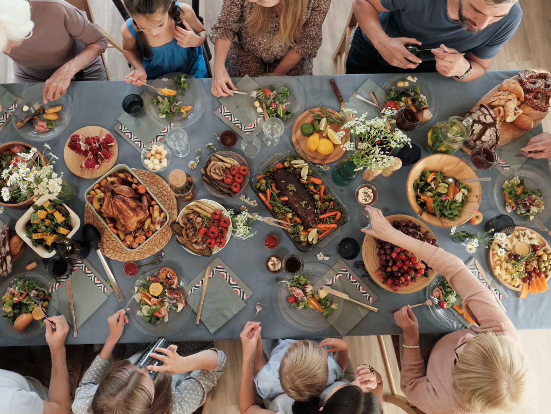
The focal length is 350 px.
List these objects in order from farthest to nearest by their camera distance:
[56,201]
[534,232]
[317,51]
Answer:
[317,51] > [534,232] > [56,201]

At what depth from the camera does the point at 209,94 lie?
238 cm

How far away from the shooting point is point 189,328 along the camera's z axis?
208cm

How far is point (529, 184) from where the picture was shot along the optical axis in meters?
2.42

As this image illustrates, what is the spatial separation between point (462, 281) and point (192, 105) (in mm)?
1996

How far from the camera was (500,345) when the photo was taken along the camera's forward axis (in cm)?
185

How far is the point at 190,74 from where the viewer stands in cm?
287

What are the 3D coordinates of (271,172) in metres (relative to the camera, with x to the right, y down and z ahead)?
(-0.03, -0.22, 2.20)

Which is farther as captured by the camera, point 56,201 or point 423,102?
point 423,102

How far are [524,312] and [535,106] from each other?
1.26 meters

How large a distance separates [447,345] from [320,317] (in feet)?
2.54

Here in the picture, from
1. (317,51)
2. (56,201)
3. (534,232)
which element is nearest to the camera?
(56,201)

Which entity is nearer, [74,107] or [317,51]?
[74,107]

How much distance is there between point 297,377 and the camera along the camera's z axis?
184 centimetres

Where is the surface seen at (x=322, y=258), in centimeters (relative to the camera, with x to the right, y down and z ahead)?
(28, 32, 221)

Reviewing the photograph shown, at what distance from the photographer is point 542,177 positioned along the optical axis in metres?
2.42

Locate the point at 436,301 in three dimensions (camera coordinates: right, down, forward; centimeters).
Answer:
(97, 58, 223)

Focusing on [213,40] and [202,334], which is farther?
[213,40]

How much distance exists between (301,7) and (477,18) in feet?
3.45

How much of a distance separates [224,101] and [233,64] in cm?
76

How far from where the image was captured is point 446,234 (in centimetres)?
232

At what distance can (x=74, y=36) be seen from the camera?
251cm

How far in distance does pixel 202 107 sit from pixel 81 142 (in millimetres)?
806
